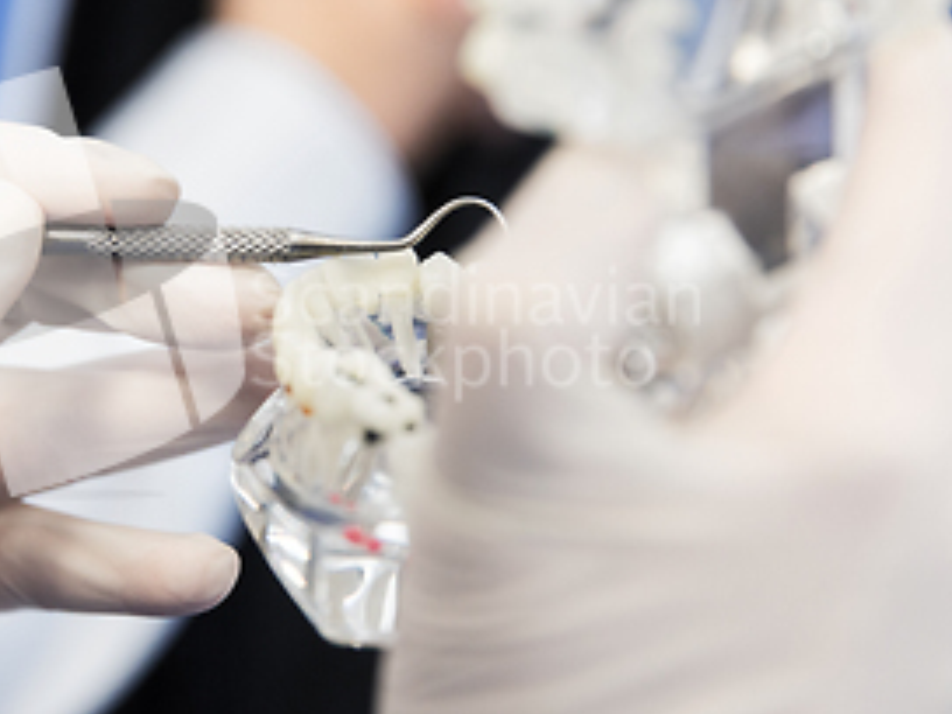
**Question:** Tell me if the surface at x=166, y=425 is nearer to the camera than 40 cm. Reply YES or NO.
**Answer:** YES

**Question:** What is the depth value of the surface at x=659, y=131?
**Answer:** That's 23.5 cm.

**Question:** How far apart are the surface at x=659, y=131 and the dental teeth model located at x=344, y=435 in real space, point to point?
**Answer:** The distance is about 6.6 cm.

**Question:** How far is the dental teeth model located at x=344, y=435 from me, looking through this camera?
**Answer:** The dental teeth model located at x=344, y=435 sits about 24.1 cm away.

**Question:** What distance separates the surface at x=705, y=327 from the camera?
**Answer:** I'd estimate 23.6 cm.

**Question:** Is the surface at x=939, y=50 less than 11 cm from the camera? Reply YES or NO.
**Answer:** NO

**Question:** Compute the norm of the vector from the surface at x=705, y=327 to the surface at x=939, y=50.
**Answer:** Straight line: 5.5 cm.

